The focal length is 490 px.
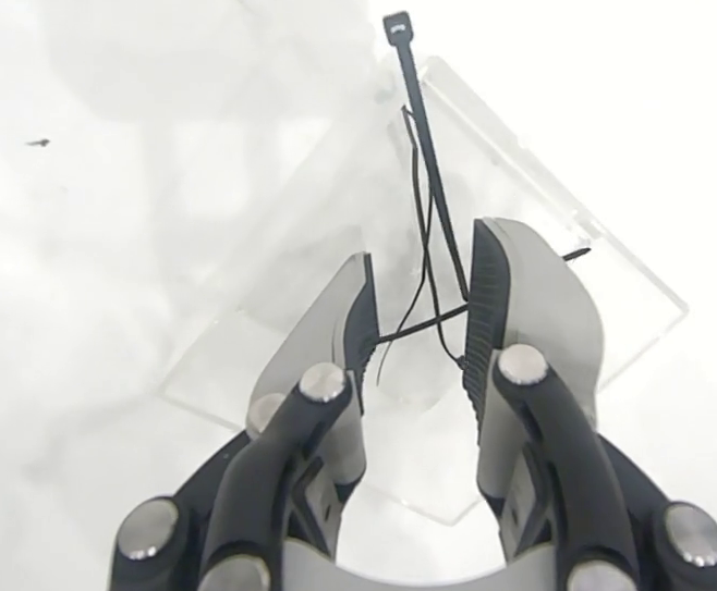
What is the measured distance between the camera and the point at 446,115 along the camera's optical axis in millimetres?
131

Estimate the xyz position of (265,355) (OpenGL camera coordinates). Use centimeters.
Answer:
(-2.9, -1.9, -16.8)

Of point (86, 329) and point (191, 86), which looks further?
point (86, 329)

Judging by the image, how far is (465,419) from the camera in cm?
19.1

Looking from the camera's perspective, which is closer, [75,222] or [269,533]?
[269,533]

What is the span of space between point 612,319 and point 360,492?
0.12 metres

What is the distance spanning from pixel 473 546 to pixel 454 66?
21.1cm

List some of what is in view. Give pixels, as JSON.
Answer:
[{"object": "zip tie", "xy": [428, 151]}, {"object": "clear plastic sheet", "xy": [545, 175]}]

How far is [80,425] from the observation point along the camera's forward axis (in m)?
0.18

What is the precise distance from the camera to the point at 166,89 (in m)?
0.12

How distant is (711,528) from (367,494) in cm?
15.6

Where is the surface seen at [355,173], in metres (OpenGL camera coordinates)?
(0.000, 0.036, -0.138)

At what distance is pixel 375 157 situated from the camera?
0.446ft

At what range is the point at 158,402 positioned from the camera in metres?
0.17

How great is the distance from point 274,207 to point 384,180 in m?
0.03

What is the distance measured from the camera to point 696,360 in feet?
0.61

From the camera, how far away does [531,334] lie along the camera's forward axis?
0.09 metres

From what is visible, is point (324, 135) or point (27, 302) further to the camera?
point (27, 302)
